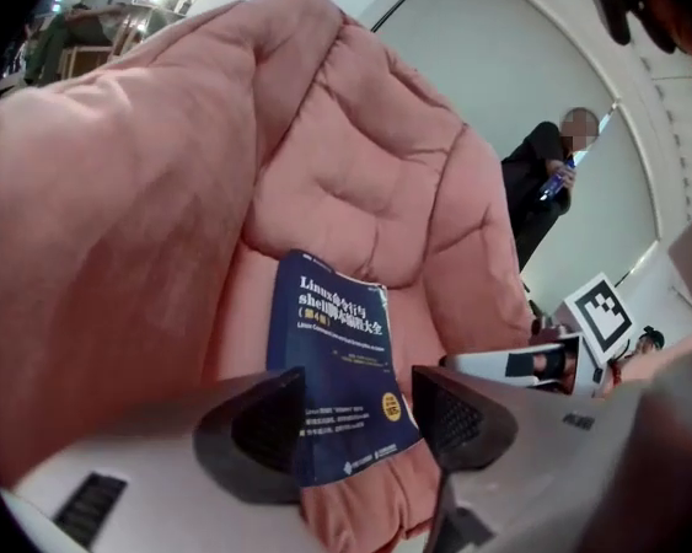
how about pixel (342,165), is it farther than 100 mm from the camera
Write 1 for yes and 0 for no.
1

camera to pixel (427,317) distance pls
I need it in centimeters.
Approximately 32.0 cm.

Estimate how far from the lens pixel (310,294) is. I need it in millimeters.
Approximately 215 mm.

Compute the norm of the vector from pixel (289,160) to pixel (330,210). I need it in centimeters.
Approximately 9.9 cm.

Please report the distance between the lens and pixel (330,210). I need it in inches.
Approximately 11.6 in.

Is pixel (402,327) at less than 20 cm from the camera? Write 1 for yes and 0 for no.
0

